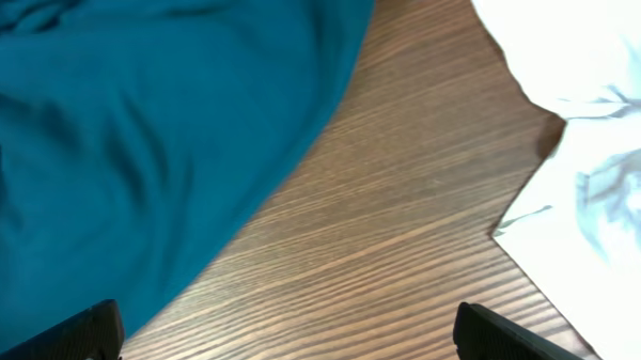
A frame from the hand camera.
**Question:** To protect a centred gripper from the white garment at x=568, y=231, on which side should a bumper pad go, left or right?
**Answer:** right

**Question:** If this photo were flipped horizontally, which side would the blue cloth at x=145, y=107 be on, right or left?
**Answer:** right

